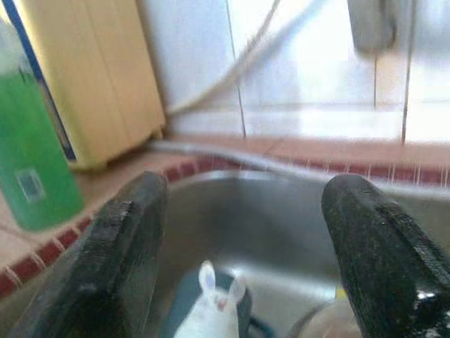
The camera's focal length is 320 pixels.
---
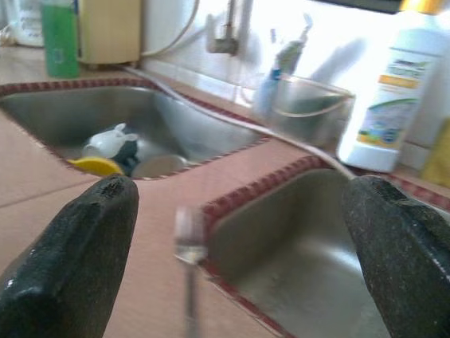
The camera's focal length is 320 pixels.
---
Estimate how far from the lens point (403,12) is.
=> The depth is 38.9 cm.
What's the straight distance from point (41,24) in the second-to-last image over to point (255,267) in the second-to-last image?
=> About 32.5 cm.
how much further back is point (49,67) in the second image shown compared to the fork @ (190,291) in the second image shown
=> Depth difference is 41.5 cm.
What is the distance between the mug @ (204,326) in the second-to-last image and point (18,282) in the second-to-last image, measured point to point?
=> Best guess: 14.5 cm.
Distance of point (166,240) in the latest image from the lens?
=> Its depth is about 25.5 cm.
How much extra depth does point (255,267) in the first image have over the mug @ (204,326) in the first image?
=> 10.0 cm more distance.
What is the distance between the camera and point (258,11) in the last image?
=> The camera is 58.5 cm from point (258,11) in the last image.
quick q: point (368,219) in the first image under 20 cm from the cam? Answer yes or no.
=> yes
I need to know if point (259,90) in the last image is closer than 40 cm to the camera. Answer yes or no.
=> no
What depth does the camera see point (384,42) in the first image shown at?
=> Roughly 25.2 cm from the viewpoint.
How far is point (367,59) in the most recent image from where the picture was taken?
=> Roughly 49.0 cm from the viewpoint.
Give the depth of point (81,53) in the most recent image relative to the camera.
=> Its depth is about 67.6 cm.
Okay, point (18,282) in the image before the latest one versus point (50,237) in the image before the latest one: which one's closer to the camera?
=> That would be point (18,282) in the image before the latest one.
